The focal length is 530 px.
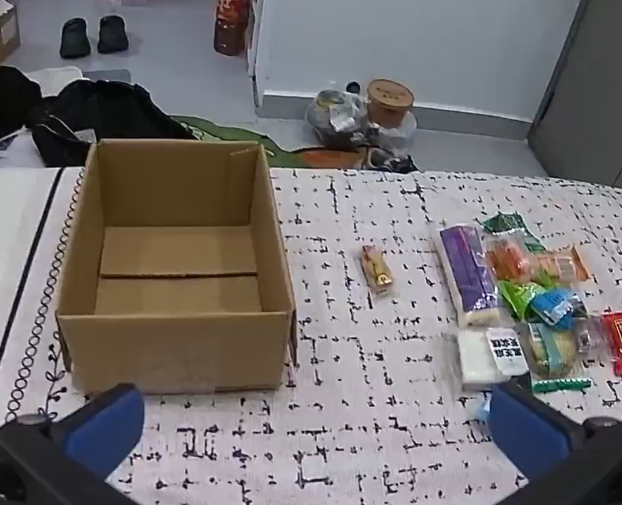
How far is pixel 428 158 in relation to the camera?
154.6 centimetres

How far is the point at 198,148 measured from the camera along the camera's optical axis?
0.470 m

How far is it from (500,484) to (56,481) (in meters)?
0.365

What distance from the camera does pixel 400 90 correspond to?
1.466m

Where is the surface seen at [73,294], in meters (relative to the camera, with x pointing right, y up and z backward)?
(-0.171, -0.030, -0.354)

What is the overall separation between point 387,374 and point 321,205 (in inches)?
8.42

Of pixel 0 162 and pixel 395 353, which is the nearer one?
pixel 395 353

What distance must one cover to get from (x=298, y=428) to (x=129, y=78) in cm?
154.5

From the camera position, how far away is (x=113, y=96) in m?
1.151

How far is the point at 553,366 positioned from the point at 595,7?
139.0 cm

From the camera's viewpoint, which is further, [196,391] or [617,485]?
[196,391]

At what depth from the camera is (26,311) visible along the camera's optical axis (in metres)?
0.422

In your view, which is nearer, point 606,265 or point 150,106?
point 606,265

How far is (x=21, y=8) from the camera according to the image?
2.045 meters

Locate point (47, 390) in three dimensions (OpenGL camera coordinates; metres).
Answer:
(-0.205, -0.106, -0.367)

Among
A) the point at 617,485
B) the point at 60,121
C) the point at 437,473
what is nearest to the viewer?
the point at 617,485

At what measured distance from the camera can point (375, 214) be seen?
575 millimetres

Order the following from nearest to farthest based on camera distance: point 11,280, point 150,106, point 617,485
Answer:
point 617,485
point 11,280
point 150,106

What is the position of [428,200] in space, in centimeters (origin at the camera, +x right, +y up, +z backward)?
(13.4, 6.0, -59.8)

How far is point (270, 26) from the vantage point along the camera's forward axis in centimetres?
142.6

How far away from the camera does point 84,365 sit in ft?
1.108

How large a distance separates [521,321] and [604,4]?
131.3cm

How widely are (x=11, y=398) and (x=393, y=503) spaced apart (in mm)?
300
